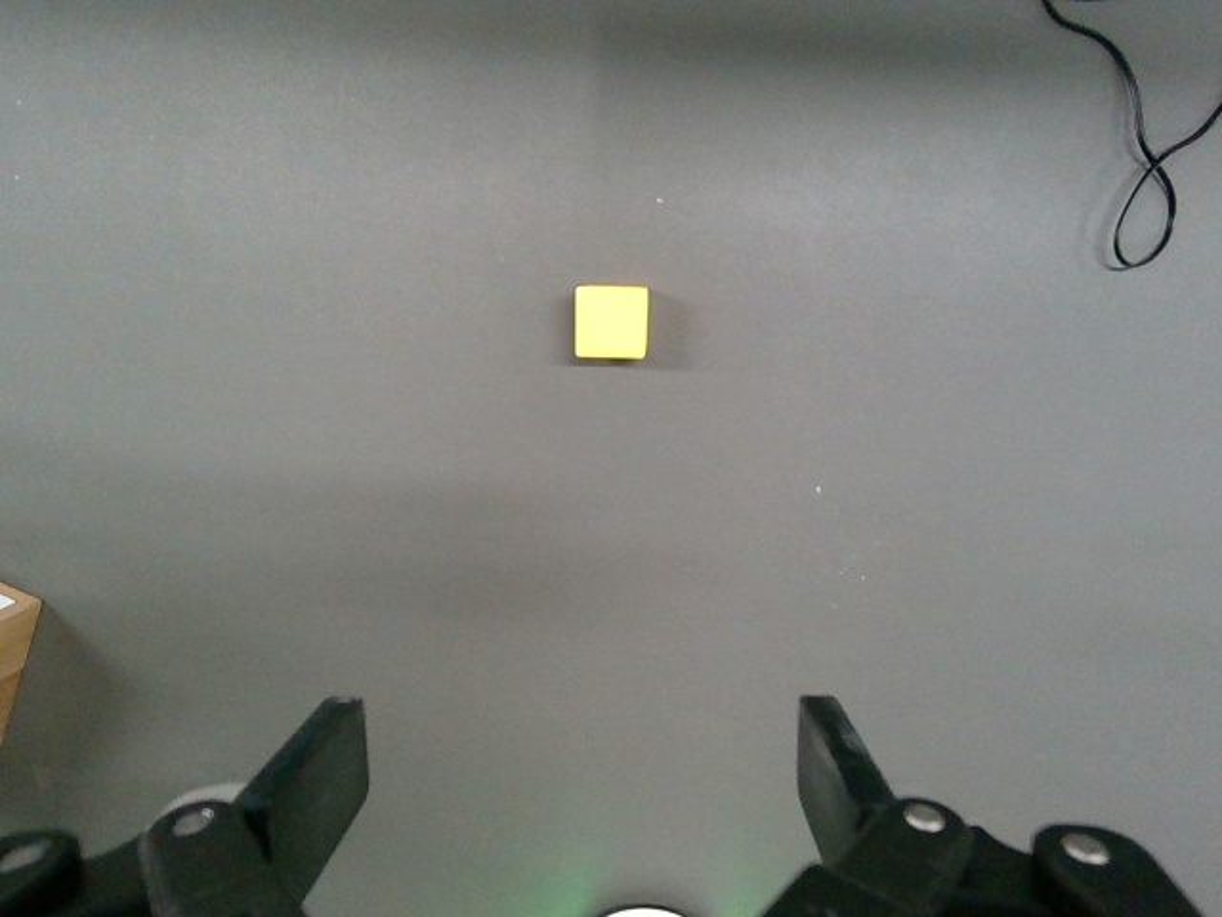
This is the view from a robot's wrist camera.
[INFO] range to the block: 53 centimetres
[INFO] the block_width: 5 centimetres
